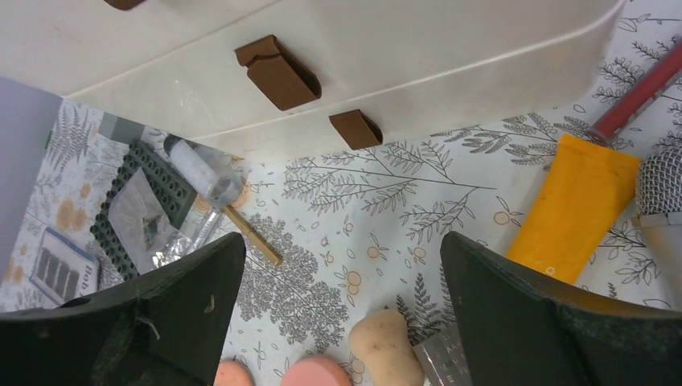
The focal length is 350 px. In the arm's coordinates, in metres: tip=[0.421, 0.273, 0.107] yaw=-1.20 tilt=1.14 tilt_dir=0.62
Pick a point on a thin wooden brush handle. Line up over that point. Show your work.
Thin wooden brush handle: pixel (266, 248)
Where the gripper would land: (414, 250)
Gap right in the picture ≈ -0.124 m
Gap up in the picture ≈ 0.005 m
Picture right, in the arm's axes = (cos(yaw), sin(yaw)) = (cos(-1.20), sin(-1.20)) = (0.362, -0.932)
Picture up, in the arm's axes = (-sin(yaw), cos(yaw)) = (0.932, 0.362)
Move = gap right · picture right + gap up · picture up = -0.124 · (0.362, -0.932) + 0.005 · (0.932, 0.362) = (-0.040, 0.117) m
Target = tip + move = (0.421, 0.273) + (-0.040, 0.117) = (0.381, 0.390) m
Distance to move = √((-0.040)² + 0.117²) = 0.124 m
Lined up already (within 0.02 m)? 0.124 ≥ 0.02, so no
